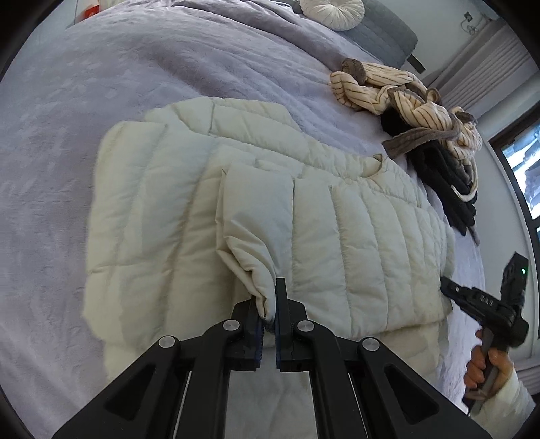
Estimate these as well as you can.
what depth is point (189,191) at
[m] Its depth is about 0.130 m.
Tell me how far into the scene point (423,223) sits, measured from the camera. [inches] The camera is 8.4 in from point (423,223).
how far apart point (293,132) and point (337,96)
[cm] Approximately 27.0 cm.
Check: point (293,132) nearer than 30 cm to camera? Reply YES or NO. YES.
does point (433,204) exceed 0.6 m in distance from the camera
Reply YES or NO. NO.
